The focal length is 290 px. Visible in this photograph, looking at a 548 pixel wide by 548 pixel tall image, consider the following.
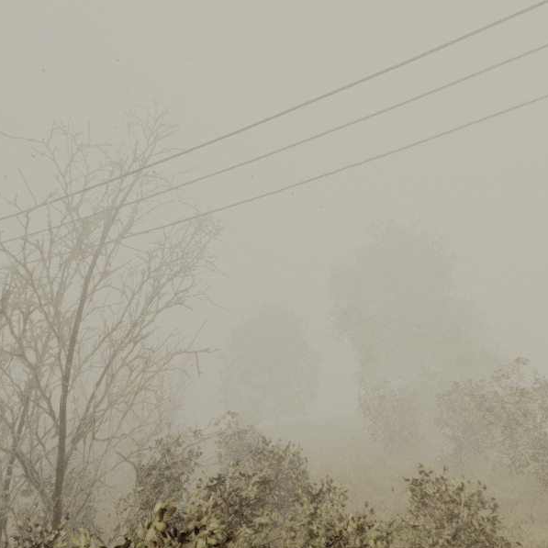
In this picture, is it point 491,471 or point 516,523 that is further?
point 491,471

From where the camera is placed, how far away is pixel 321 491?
7131 mm

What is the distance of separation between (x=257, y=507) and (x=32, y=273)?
7.48 meters

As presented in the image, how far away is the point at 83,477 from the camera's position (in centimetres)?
581

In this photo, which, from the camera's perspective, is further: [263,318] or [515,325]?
[515,325]

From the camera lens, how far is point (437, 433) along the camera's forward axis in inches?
841

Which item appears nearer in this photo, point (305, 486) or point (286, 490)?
point (305, 486)

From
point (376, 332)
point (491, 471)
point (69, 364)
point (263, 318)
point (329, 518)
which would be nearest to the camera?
point (329, 518)

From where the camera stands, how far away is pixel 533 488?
965 cm

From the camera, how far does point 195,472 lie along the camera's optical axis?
1931cm

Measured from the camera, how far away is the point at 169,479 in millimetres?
8263

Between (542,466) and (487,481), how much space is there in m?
2.92

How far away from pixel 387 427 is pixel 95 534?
1528cm

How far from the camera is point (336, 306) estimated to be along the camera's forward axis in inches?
1118

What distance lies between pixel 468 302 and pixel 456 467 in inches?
746

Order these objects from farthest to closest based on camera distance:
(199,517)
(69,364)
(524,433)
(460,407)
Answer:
(460,407), (524,433), (69,364), (199,517)

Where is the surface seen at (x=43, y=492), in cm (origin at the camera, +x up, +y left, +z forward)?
(-489, 513, 646)

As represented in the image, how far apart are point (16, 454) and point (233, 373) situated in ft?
97.2

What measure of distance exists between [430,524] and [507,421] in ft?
22.5

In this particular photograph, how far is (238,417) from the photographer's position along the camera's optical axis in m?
31.1

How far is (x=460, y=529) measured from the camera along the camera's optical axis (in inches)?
228
